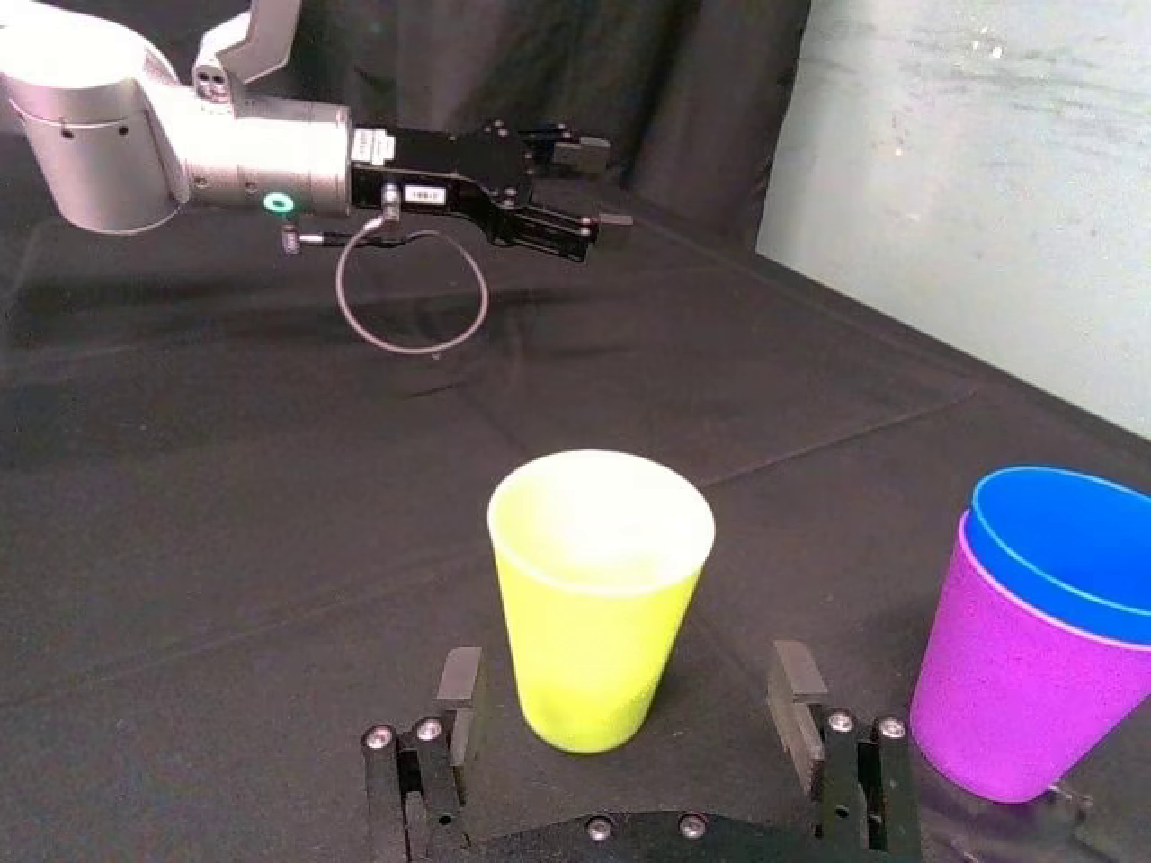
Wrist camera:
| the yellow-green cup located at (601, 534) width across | 55mm |
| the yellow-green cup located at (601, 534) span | 91mm |
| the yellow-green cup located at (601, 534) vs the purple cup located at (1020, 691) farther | The yellow-green cup |
